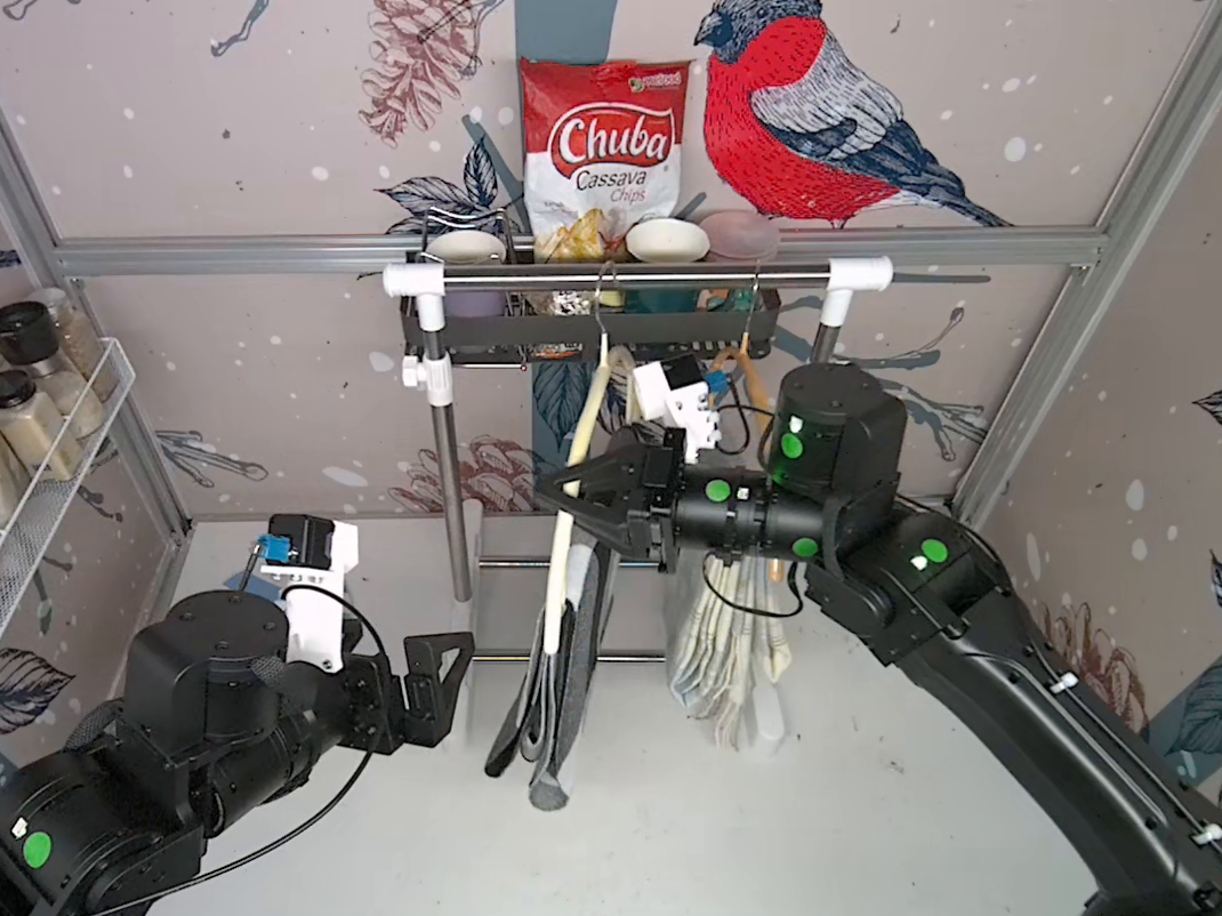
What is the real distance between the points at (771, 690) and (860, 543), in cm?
52.2
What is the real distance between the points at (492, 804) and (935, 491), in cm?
91.7
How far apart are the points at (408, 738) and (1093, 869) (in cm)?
39.1
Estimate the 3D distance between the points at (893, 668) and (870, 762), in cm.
52.9
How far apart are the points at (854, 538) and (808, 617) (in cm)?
64.4
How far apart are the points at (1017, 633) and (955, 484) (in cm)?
90.2
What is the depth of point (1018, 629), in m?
0.463
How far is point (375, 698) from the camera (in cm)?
49.0
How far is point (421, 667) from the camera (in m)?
0.500
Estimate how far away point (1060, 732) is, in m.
0.440
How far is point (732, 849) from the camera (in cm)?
93.0
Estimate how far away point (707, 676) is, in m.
0.804
